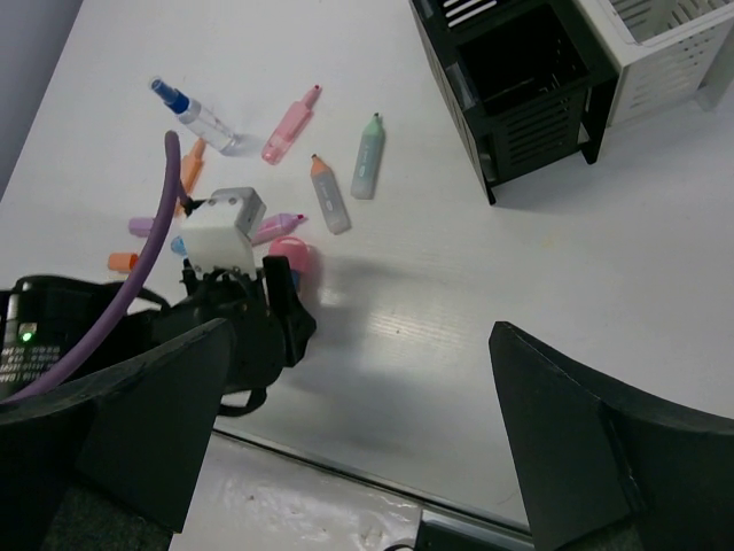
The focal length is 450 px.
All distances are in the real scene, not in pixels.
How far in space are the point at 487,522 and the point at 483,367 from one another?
0.430 feet

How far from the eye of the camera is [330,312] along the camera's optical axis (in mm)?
478

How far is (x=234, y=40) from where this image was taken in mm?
629

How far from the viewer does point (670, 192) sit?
15.77 inches

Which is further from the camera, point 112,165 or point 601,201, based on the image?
point 112,165

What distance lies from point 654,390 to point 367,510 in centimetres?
27.1

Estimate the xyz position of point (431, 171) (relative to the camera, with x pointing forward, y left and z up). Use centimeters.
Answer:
(48.1, -5.8, 10.7)

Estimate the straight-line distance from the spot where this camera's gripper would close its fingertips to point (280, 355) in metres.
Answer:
0.15

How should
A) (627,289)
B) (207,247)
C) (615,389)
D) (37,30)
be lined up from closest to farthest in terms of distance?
(615,389) → (207,247) → (627,289) → (37,30)

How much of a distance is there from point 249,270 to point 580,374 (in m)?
0.30

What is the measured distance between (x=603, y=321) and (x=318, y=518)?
0.32 meters

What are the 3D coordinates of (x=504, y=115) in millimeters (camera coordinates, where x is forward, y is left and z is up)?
(328, -93, 115)

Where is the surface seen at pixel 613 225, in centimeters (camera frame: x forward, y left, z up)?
(40.9, -21.6, 4.3)

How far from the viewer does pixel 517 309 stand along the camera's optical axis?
0.42 m

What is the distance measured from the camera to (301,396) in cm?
46.6

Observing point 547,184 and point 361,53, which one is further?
point 361,53

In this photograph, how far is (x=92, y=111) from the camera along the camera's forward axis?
0.69 meters

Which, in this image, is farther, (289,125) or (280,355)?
(289,125)

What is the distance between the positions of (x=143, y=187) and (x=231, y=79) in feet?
0.62

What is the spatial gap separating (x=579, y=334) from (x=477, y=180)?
180 mm

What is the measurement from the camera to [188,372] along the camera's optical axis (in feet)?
0.38

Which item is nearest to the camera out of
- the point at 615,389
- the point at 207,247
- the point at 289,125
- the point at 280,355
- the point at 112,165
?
the point at 615,389

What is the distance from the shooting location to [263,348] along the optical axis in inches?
10.83

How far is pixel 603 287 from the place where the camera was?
399 mm

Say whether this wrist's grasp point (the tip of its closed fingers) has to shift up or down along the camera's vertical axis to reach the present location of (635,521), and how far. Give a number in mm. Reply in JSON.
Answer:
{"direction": "down", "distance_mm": 19}

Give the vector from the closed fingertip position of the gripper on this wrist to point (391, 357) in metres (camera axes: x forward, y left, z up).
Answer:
(0.296, -0.020, -0.065)

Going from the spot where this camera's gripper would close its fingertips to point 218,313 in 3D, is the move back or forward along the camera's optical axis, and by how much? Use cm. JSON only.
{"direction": "forward", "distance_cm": 10.6}
